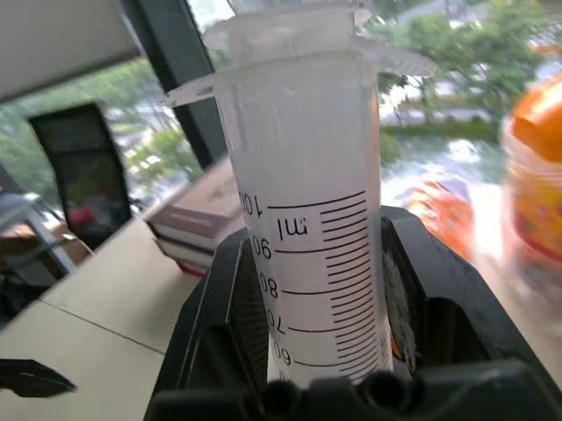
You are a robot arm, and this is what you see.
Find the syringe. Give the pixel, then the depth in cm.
(x=312, y=228), 7.2 centimetres
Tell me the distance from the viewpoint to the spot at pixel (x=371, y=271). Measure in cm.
8.1 centimetres
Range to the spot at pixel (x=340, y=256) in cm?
7.5 centimetres
